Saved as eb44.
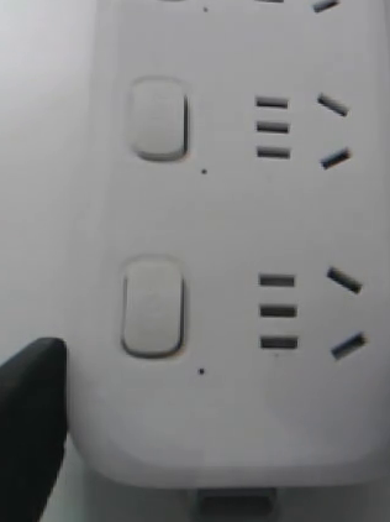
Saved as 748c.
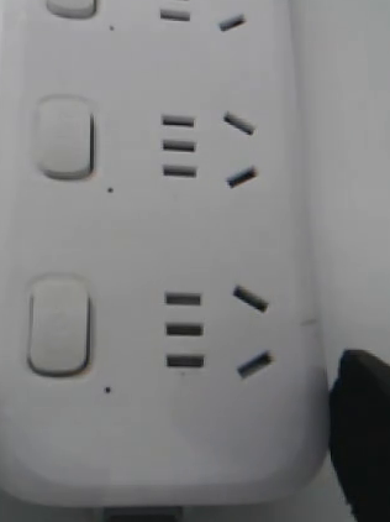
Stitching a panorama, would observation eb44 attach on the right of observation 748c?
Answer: no
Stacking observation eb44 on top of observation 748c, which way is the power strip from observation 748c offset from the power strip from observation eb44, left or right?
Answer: left
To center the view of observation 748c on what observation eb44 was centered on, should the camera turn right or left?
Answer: left
